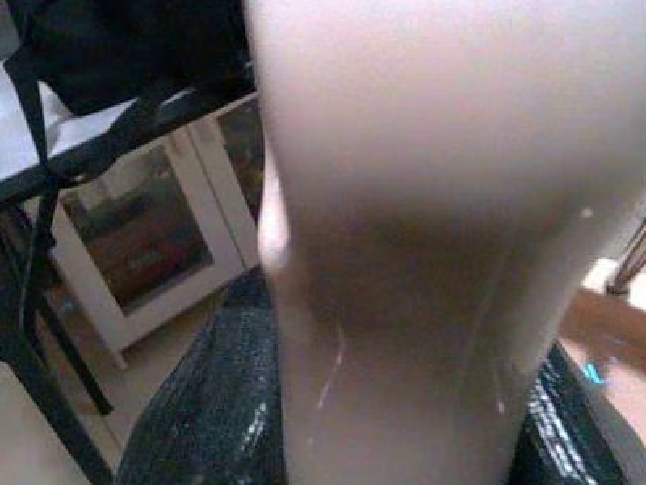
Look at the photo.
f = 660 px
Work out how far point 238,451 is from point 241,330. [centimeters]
1.5

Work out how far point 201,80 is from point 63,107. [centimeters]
16.3

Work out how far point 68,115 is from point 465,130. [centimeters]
59.0

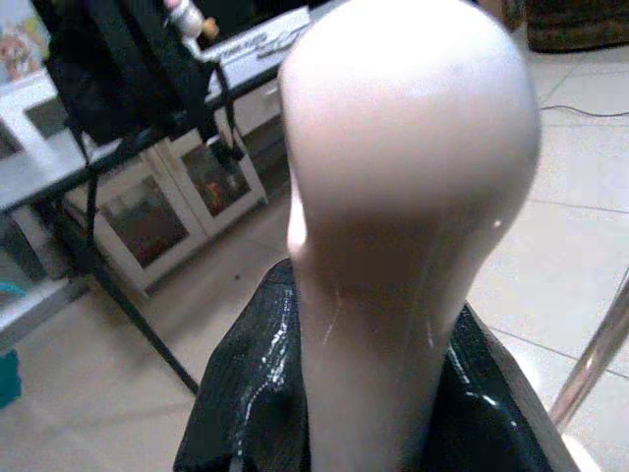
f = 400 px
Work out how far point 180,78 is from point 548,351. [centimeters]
85.4

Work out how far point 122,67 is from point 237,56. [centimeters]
53.3

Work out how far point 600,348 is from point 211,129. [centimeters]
64.6

